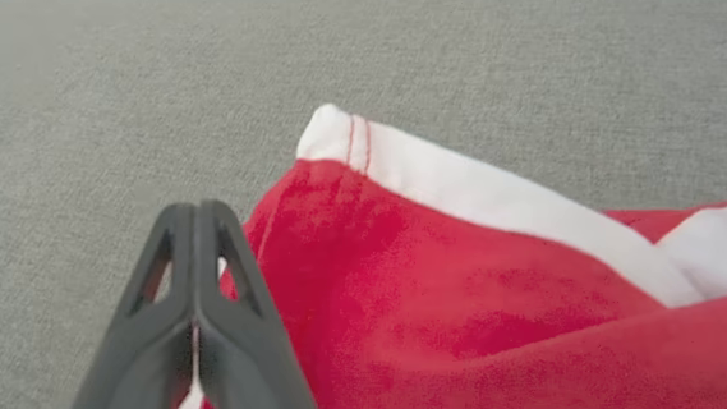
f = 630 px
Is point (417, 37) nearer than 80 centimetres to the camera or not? yes
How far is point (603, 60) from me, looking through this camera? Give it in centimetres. about 29 centimetres
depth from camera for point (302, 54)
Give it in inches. about 13 inches
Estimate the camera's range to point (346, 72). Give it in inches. about 12 inches
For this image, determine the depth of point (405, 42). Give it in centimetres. about 32 centimetres
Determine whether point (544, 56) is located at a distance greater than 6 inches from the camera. yes
